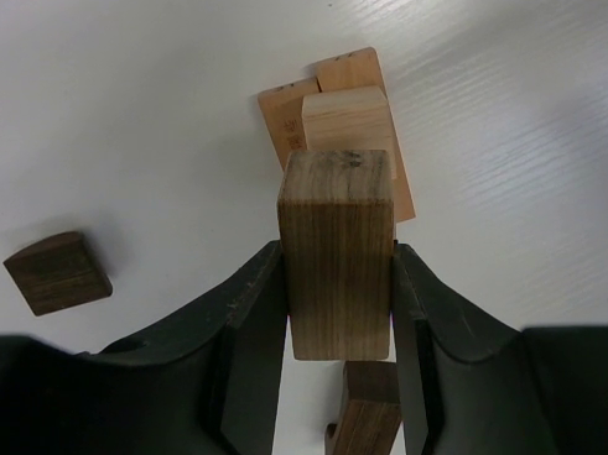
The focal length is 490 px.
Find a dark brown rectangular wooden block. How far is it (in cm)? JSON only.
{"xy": [336, 194], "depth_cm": 12.3}
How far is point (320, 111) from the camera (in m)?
0.166
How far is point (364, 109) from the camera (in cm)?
16.5
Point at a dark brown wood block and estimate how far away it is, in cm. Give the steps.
Location: (360, 439)
Edge pixels: (339, 416), (397, 431)
Span in the image = √((397 - 339)² + (431 - 416)²) = 60 px
Physical span ≈ 3.1 cm
Depth = focal length × physical span / span in the image = 490 × 3.1 / 60 = 25.3 cm
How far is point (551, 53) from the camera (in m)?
0.204
